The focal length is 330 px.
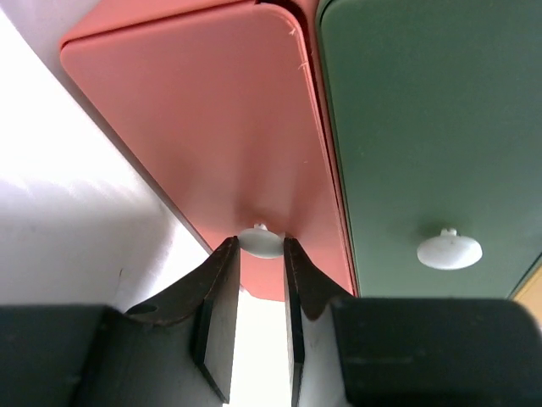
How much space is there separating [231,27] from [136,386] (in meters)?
0.068

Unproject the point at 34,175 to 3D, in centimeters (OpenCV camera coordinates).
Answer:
(-6.3, -0.9, 8.7)

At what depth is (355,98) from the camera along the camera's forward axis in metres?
0.079

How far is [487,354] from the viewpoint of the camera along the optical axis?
0.101ft

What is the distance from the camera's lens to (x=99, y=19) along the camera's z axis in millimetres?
80

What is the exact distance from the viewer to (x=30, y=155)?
0.281ft

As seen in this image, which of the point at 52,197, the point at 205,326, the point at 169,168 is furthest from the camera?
the point at 169,168

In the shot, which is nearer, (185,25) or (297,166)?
(185,25)

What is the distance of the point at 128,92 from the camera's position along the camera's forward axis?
0.297 feet

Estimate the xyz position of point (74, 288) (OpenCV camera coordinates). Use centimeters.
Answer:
(-6.0, 2.4, 9.8)

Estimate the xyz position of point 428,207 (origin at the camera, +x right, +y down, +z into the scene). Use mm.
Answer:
(50, 0, 106)

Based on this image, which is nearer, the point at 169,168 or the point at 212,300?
the point at 212,300

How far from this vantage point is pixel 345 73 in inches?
2.90

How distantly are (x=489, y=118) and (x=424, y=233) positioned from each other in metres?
0.050

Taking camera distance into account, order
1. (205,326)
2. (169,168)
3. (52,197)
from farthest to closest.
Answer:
(169,168) > (52,197) > (205,326)

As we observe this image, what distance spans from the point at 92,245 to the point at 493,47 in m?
0.117

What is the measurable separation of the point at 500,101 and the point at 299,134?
0.155 ft

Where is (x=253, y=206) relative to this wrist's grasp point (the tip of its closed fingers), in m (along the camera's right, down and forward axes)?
(-0.002, -0.017, -0.025)

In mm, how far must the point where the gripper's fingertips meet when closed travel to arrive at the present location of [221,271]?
49

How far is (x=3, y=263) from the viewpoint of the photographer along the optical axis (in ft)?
0.262

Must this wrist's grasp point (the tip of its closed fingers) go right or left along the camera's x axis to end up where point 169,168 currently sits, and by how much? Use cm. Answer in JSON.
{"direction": "left", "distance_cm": 3.0}

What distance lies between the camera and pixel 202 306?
0.246 feet

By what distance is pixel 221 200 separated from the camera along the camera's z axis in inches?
4.93

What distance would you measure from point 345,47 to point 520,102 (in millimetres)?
41

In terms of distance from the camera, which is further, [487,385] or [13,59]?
[13,59]

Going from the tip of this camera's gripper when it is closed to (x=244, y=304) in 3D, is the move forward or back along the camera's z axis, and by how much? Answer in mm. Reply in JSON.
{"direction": "forward", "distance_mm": 64}

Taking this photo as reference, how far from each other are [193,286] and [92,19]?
0.238 ft
